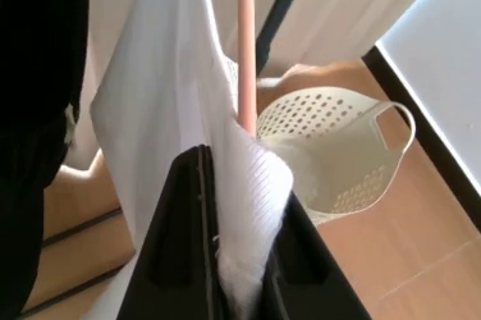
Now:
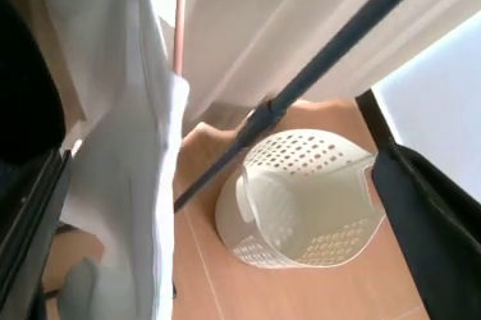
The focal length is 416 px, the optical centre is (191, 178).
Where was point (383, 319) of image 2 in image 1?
[422, 265]
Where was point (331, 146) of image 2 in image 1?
[340, 101]
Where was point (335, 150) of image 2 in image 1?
[344, 104]
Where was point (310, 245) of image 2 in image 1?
[336, 201]
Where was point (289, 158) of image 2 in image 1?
[302, 121]
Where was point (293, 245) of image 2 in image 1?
[321, 203]
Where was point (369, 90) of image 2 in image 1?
[373, 48]
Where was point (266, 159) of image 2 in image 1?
[280, 125]
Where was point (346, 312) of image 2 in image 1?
[383, 263]
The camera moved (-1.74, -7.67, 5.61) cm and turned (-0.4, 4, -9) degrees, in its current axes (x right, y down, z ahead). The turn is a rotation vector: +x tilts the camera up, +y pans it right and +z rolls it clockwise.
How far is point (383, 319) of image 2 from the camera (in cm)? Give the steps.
In image 1: (422, 265)
Lens distortion: small
With the camera's turn undone = (422, 265) rotated by (0.4, -4, 9) degrees = (370, 291)
Disparity in y = 291 − 319 = -28 px
Pixels from centre = 291 − 178 = 113 px
Depth = (focal length × move down − pixels from centre × move ahead) / disparity = (416 × (-7.67) − 113 × 5.61) / (-28) = (-3190.72 − 633.93) / (-28) = -3824.65 / (-28) = 136.6 cm
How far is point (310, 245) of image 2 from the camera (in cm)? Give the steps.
In image 1: (336, 201)
Lens distortion: small
With the camera's turn undone = (336, 201) rotated by (0.4, -4, 9) degrees = (299, 217)
Disparity in y = 217 − 245 = -28 px
Pixels from centre = 217 − 178 = 39 px
Depth = (focal length × move down − pixels from centre × move ahead) / disparity = (416 × (-7.67) − 39 × 5.61) / (-28) = (-3190.72 − 218.79) / (-28) = -3409.51 / (-28) = 121.8 cm
